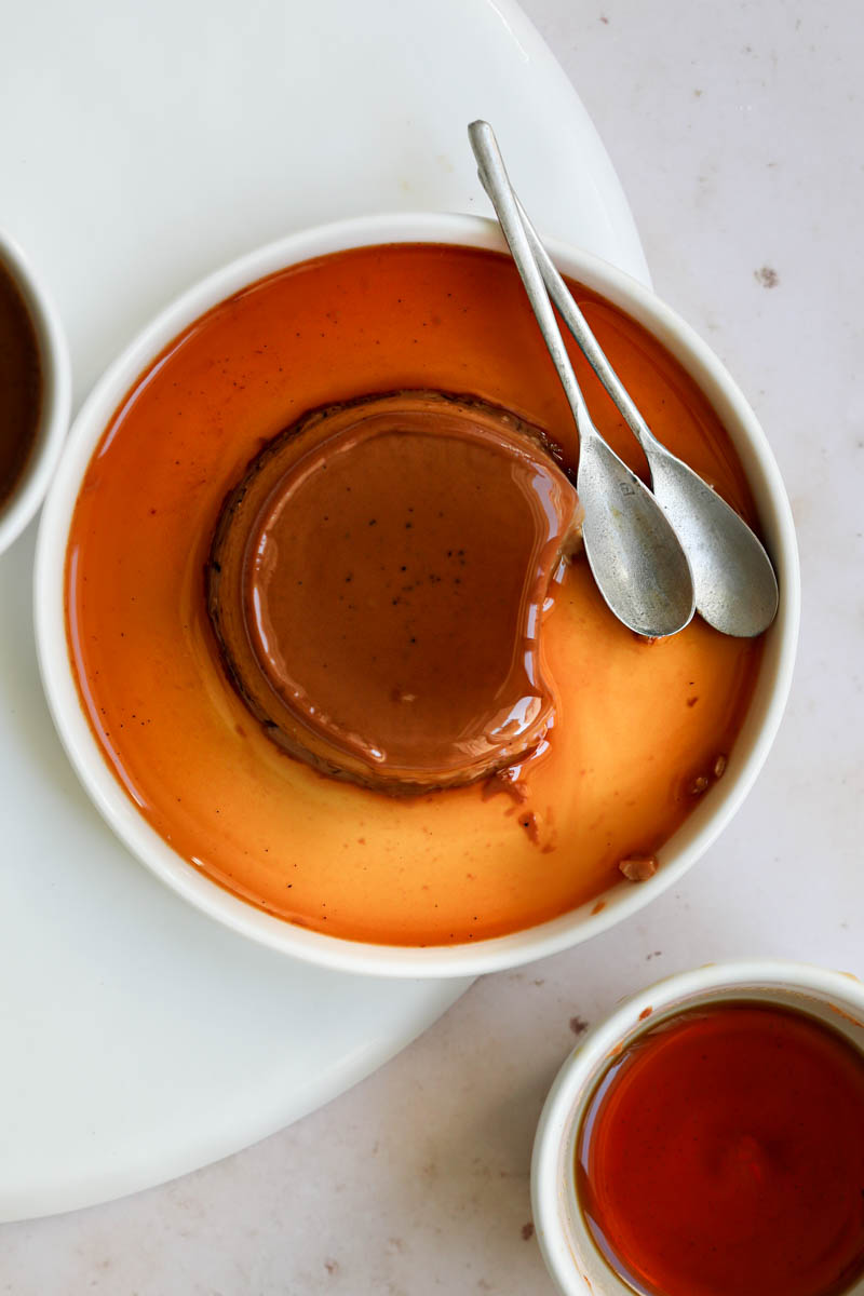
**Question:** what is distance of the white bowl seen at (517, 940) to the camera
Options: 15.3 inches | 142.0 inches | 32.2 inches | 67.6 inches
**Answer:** 15.3 inches

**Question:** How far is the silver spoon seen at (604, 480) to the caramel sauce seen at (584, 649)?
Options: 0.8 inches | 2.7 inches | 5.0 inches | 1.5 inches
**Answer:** 1.5 inches

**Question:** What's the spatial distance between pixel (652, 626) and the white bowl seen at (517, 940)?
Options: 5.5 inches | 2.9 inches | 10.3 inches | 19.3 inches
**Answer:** 2.9 inches

